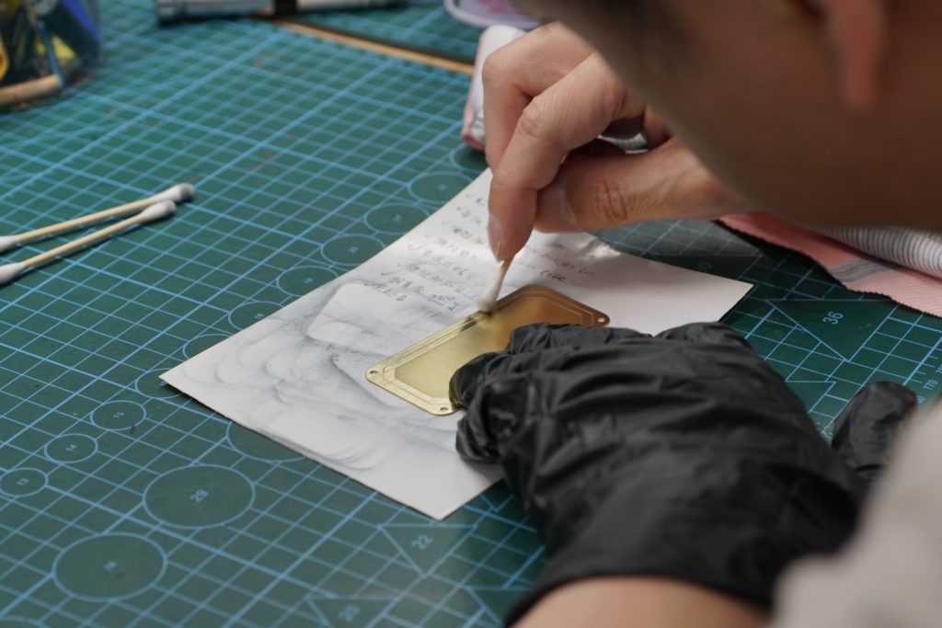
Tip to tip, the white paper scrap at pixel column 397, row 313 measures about 157 millimetres.
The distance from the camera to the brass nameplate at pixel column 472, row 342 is 500 millimetres.
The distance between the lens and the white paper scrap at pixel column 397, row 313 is 513 millimetres.
